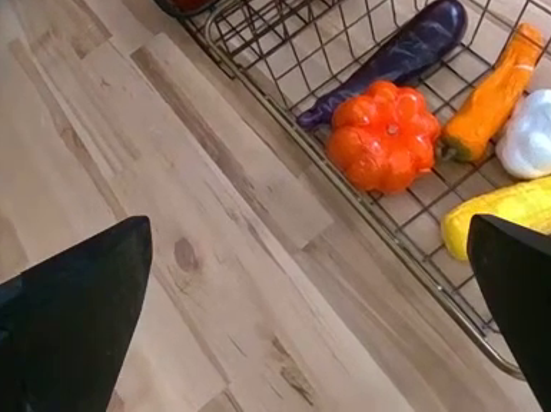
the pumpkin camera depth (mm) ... 324
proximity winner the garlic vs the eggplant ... garlic
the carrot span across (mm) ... 31
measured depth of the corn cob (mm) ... 302
